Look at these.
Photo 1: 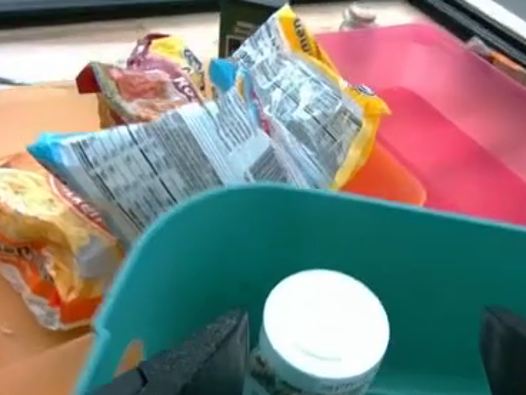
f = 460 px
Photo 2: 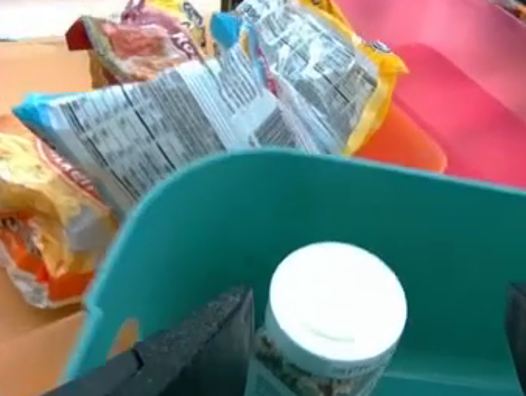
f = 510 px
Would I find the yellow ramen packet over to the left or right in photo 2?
left
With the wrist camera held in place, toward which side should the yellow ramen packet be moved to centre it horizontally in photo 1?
right
